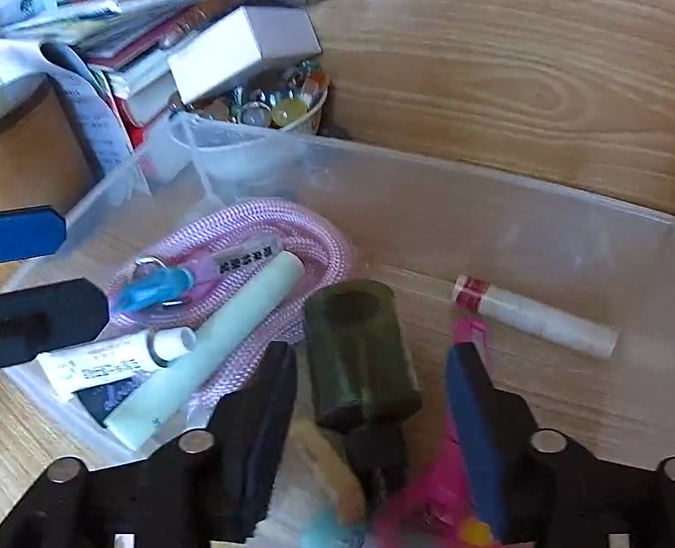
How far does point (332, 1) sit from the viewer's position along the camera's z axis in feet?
0.84

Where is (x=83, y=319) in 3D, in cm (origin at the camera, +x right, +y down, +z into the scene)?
(-7.1, 1.3, 11.2)

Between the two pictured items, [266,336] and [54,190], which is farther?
[54,190]

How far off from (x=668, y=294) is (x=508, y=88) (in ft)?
0.54

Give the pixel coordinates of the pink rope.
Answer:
[260, 228]

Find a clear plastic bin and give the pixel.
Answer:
[524,191]

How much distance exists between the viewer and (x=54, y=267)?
0.18 m

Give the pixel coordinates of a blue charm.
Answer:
(157, 283)

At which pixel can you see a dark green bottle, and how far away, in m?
(362,353), 0.163 m

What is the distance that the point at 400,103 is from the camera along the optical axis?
0.29 metres

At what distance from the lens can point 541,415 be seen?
177 mm

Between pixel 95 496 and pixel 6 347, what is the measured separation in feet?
0.15

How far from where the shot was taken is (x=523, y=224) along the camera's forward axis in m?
0.18

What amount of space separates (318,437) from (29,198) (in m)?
0.24

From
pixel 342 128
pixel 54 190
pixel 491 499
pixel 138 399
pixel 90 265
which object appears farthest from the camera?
pixel 342 128

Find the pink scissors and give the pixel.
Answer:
(436, 521)

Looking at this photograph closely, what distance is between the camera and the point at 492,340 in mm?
206

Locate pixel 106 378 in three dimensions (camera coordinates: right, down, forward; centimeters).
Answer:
(-8.8, 4.0, 15.4)

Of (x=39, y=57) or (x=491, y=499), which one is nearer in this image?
(x=491, y=499)

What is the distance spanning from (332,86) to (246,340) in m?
0.21

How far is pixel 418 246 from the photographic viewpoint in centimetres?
22.3

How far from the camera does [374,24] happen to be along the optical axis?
0.26 meters
